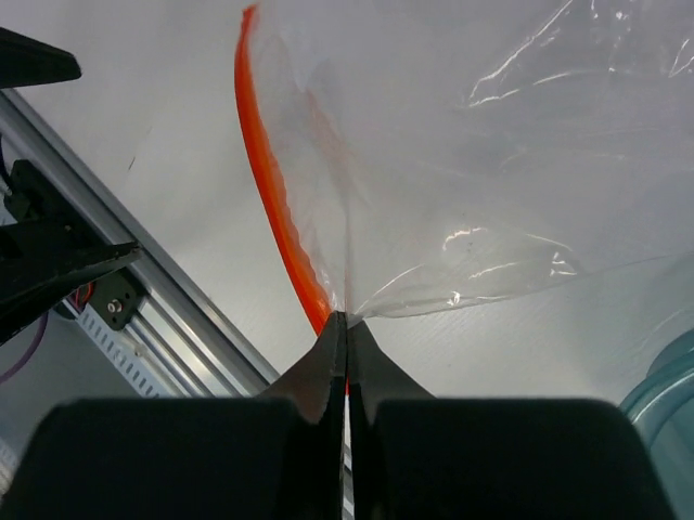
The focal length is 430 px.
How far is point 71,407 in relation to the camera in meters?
0.033

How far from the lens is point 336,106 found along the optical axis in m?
0.286

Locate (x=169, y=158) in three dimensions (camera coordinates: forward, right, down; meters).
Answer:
(0.363, -0.156, -0.091)

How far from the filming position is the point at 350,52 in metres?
0.274

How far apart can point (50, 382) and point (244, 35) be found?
506 mm

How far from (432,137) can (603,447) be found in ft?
0.841

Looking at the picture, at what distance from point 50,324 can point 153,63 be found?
35.1cm

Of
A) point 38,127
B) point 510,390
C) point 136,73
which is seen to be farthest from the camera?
point 38,127

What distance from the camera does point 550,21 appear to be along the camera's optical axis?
23.0 cm

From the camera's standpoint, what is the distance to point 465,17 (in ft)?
0.804

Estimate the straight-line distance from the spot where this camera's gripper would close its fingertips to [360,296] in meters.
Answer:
0.158

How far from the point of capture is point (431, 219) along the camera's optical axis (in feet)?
0.919

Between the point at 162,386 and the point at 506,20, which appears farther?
the point at 162,386

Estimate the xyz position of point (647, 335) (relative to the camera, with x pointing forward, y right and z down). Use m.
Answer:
(0.251, 0.178, 0.042)

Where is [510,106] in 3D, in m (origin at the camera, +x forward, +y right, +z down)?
(0.248, 0.093, -0.093)

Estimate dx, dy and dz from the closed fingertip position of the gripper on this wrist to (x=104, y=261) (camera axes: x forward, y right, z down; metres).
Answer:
(0.020, -0.097, -0.021)

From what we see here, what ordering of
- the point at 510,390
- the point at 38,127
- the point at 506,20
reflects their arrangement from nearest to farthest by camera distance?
the point at 506,20 → the point at 510,390 → the point at 38,127

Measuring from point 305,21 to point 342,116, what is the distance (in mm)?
68

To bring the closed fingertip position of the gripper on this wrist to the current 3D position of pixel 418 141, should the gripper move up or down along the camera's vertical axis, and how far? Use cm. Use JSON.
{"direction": "up", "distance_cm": 9.8}

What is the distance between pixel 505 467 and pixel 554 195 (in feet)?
0.830

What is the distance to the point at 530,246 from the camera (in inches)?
10.31

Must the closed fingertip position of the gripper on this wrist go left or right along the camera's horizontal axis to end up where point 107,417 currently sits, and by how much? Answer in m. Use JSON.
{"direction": "left", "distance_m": 0.017}

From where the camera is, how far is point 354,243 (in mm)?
302

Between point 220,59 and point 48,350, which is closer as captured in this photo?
point 220,59

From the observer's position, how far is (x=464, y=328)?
296 mm

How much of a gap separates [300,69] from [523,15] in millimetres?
141

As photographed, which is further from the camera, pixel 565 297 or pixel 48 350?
pixel 48 350
